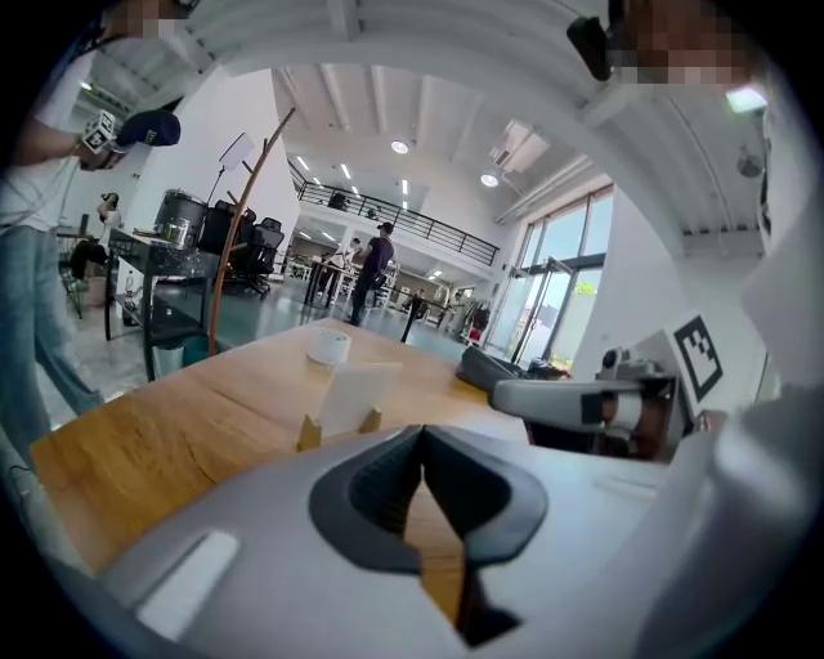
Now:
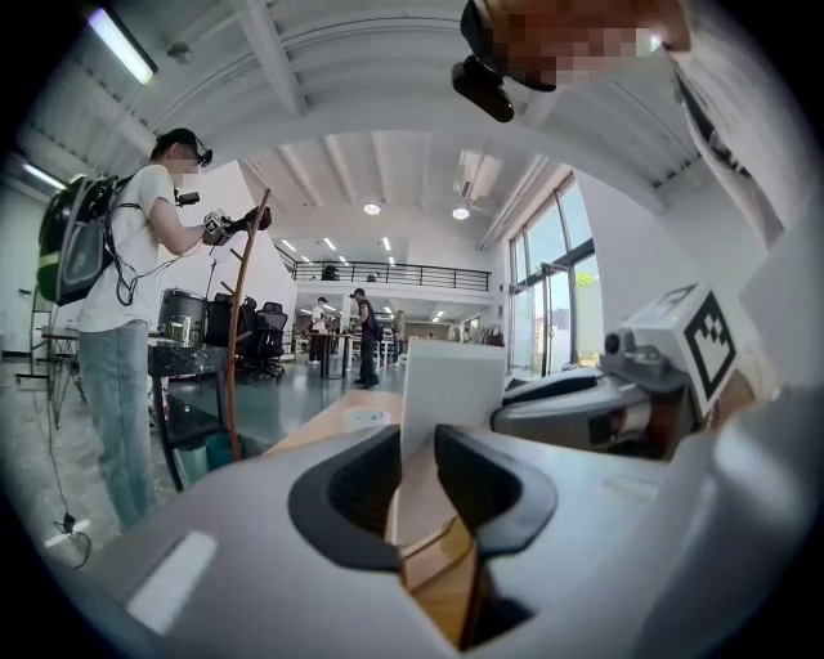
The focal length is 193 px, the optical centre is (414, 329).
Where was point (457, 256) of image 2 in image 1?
[472, 221]
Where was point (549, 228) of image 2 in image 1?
[570, 227]
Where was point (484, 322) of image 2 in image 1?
[477, 294]
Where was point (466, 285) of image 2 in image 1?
[472, 253]
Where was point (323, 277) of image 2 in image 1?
[330, 204]
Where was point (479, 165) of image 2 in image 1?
[524, 140]
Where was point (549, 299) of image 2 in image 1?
[543, 293]
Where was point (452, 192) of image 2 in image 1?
[488, 156]
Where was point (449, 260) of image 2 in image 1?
[463, 223]
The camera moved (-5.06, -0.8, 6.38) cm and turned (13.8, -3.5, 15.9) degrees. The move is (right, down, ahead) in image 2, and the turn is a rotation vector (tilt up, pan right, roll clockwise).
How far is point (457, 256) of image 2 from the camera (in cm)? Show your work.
In image 1: (472, 221)
Lens distortion: too large to triangulate
Depth by eye ≈ 613.5 cm
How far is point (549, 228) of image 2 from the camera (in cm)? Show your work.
In image 1: (570, 227)
Lens distortion: too large to triangulate
Depth by eye ≈ 375.6 cm
